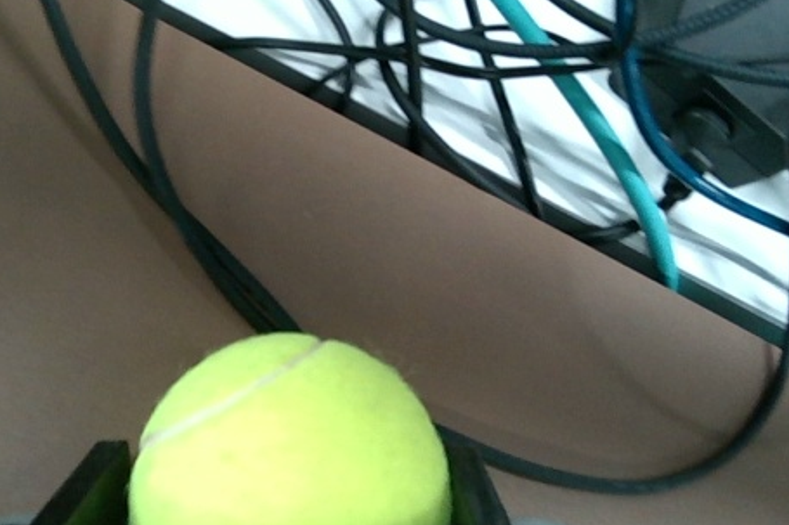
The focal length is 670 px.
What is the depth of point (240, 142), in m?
0.204
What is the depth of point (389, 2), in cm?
23.3
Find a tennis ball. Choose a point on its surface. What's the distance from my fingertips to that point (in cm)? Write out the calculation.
Where the fingertips would meet: at (291, 472), depth ≈ 16.4 cm
Tennis ball: at (290, 492), depth ≈ 12.0 cm
Forward = object depth − fingertip depth = 12.0 − 16.4 = -4.4 cm
Right of the fingertips ≈ 0.3 cm
Down from the fingertips ≈ -1.2 cm
Distance = √(forward² + right² + down²) = √((-4.4)² + 0.3² + (-1.2)²) = 4.6 cm
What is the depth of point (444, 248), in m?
0.221
